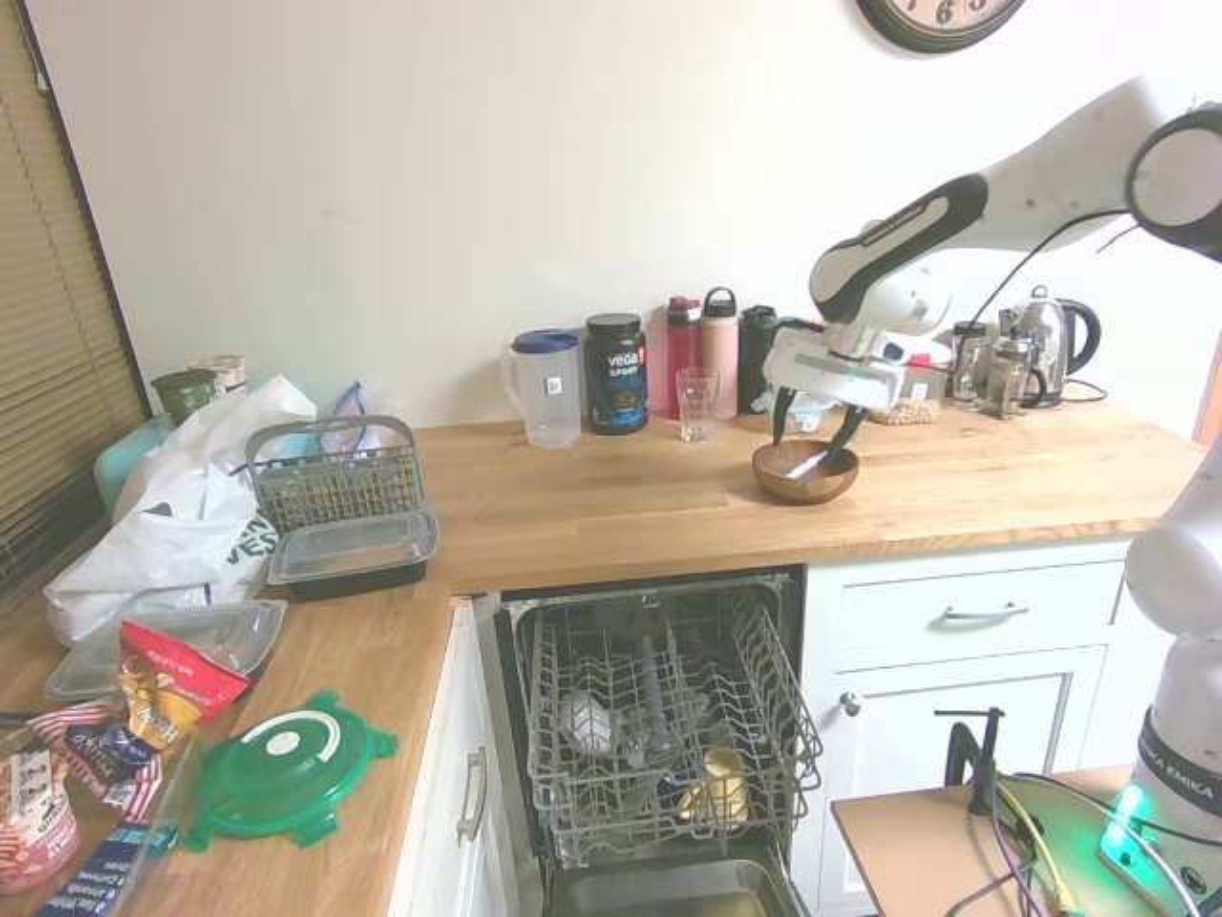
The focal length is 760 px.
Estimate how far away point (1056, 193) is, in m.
0.72
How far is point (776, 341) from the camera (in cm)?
108.5
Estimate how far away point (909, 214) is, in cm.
83.0
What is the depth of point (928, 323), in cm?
95.0
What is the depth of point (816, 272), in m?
0.95
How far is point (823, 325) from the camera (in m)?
1.07
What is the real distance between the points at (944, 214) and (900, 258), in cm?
6.6
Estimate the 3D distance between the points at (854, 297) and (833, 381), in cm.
20.9
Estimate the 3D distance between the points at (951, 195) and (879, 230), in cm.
9.5
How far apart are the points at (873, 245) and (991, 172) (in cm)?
14.1
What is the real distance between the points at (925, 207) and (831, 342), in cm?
27.0
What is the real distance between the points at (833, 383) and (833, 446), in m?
0.11
